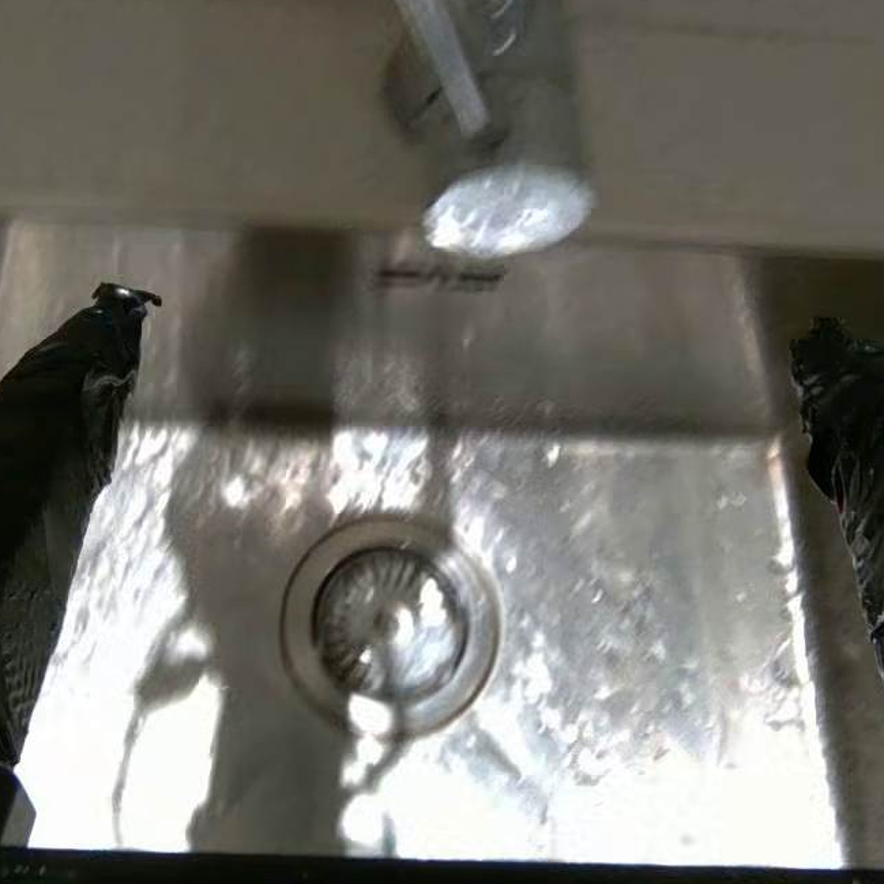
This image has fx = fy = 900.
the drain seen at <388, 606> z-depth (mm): 472
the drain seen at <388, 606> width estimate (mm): 112
